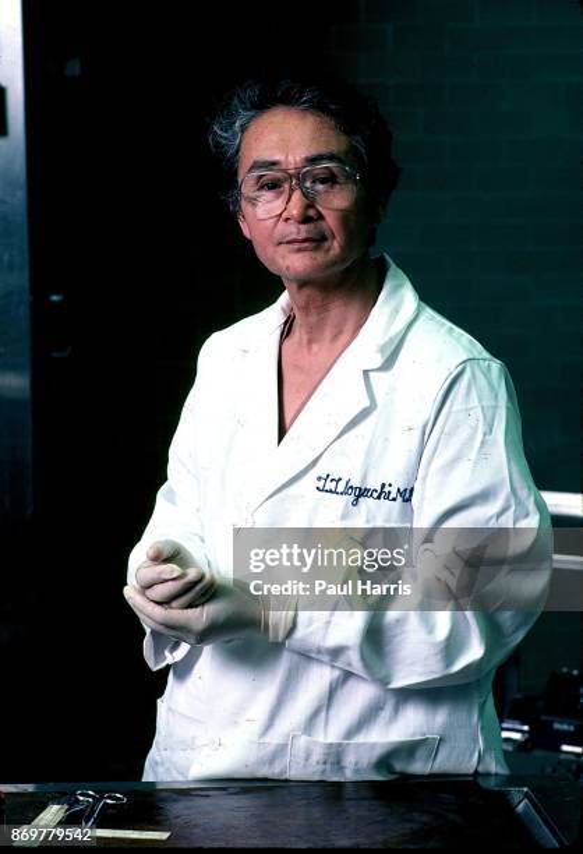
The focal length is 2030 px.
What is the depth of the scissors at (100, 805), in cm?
197.4
